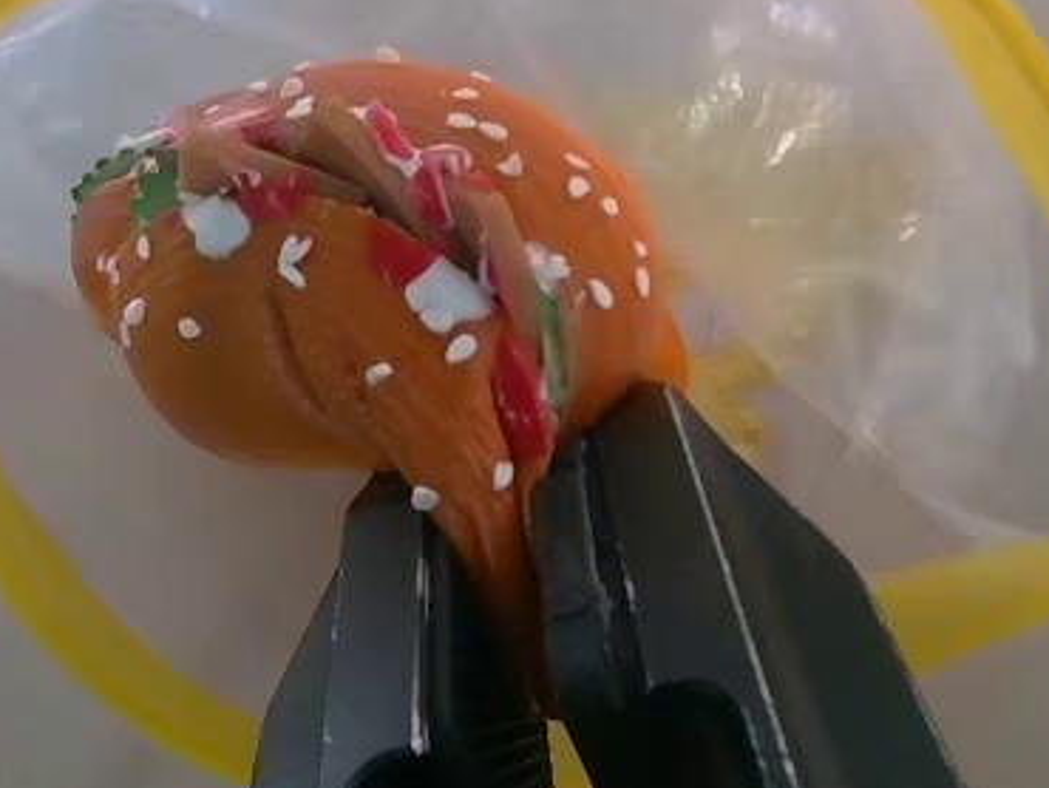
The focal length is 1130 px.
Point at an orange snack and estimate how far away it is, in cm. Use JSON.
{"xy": [372, 267], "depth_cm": 8.3}
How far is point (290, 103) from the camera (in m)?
0.098
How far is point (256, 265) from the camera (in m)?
0.088
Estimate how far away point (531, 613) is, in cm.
7.3
